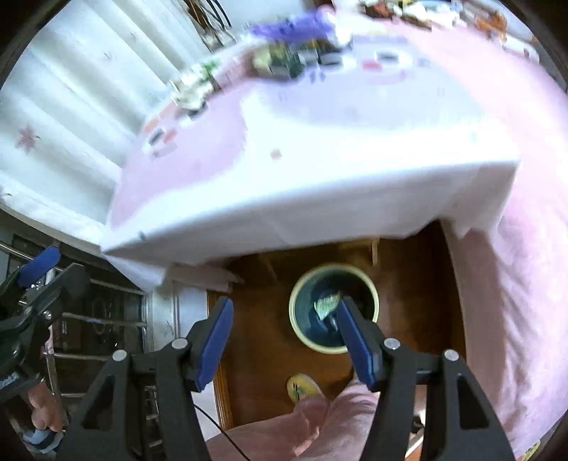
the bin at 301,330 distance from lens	22.3 inches
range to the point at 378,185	7.3 inches
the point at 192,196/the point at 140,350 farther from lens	the point at 140,350
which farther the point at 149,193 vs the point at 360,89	the point at 149,193
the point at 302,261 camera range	33.8 inches
